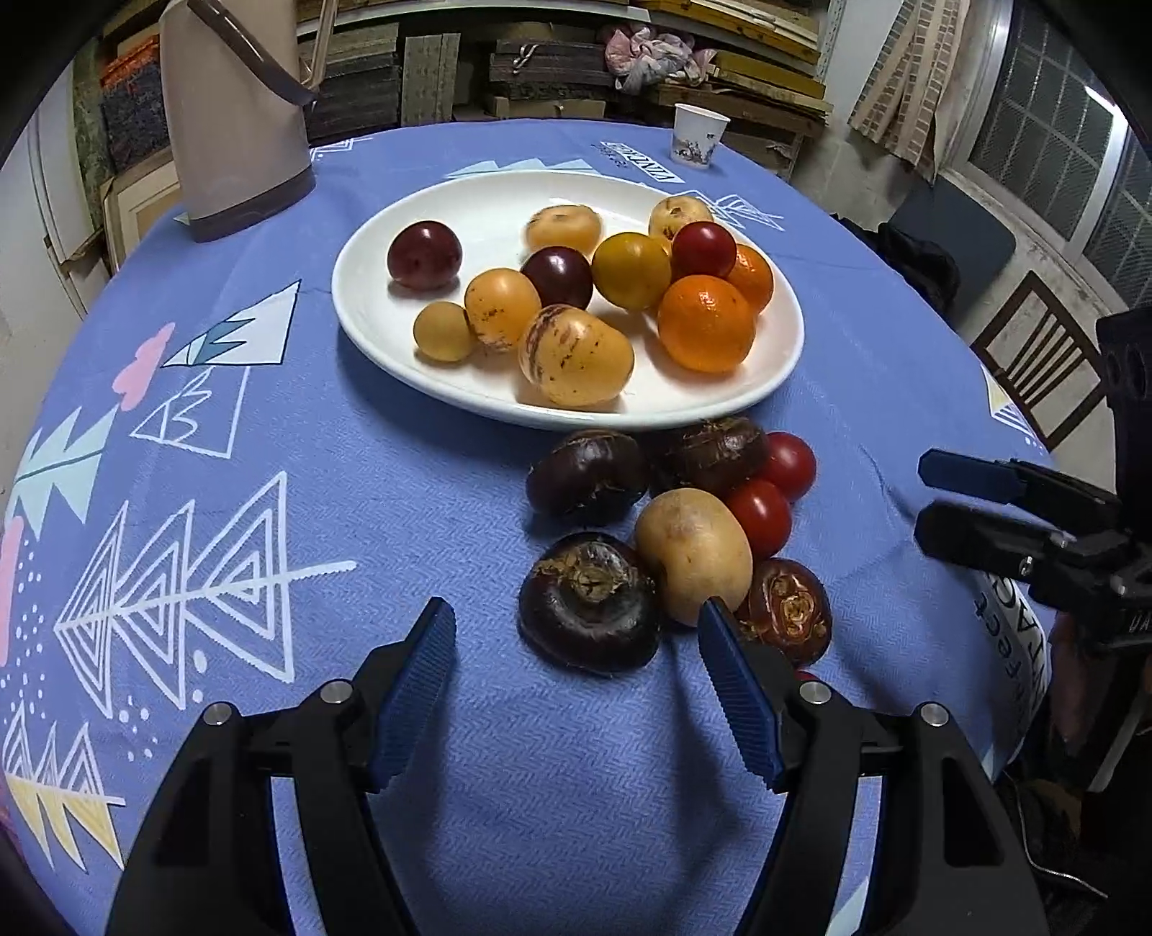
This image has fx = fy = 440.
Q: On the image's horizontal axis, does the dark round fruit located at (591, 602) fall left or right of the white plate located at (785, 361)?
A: left
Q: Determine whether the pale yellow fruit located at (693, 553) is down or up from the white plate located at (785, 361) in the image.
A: down
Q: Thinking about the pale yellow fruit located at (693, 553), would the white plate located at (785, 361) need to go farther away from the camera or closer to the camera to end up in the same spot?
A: closer
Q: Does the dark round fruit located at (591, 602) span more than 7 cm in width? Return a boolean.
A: false
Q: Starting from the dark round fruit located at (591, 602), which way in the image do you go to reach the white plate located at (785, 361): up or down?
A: up
